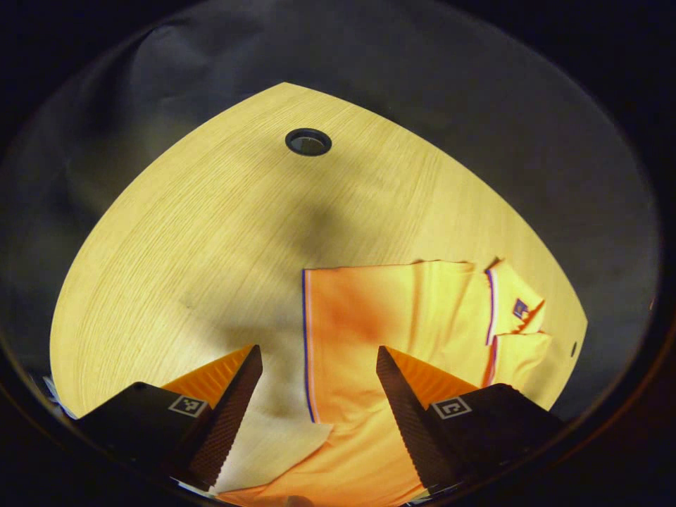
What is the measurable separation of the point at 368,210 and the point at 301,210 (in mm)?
72

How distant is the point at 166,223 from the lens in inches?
6.83

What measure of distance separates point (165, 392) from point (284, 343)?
0.120 meters

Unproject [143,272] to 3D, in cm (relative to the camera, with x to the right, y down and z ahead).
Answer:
(-18.3, 2.0, 15.4)

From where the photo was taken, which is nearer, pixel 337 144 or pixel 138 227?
pixel 138 227

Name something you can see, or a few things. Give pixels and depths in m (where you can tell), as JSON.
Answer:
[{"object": "collar", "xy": [514, 306]}, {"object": "orange polo shirt", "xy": [405, 317], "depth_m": 0.209}]

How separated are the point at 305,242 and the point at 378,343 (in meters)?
0.128

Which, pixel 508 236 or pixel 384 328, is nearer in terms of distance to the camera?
pixel 384 328

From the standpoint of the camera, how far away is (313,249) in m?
0.207

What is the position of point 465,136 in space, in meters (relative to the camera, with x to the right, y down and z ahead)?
(0.197, -0.201, 0.259)

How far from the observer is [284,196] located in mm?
216

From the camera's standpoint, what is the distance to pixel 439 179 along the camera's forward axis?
0.946ft

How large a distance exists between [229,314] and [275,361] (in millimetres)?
61

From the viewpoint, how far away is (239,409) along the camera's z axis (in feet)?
0.275

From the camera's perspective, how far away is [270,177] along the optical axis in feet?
0.717

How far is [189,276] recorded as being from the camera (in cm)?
16.8

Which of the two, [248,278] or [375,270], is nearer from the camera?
[248,278]

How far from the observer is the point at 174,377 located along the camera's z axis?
0.134 meters
